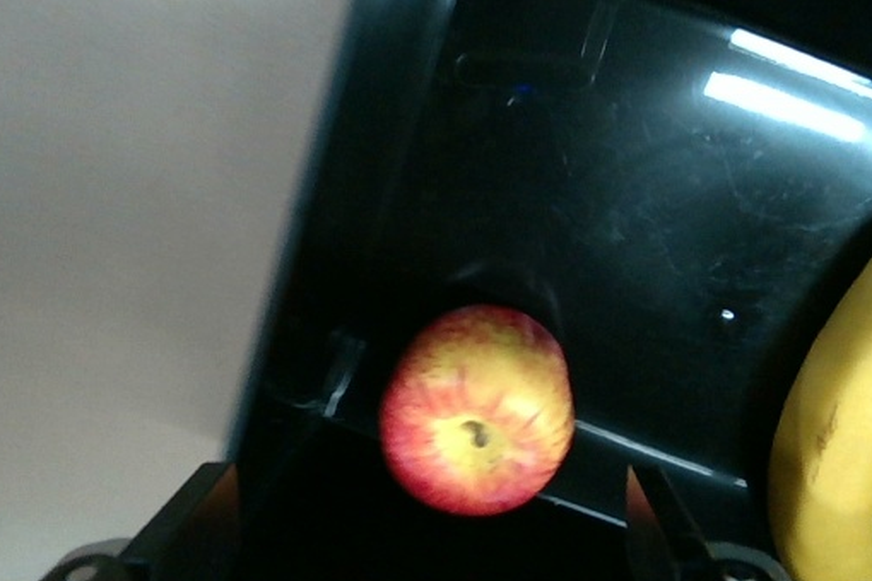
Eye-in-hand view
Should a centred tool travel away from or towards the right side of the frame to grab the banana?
towards

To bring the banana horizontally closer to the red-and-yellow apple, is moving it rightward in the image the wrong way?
yes

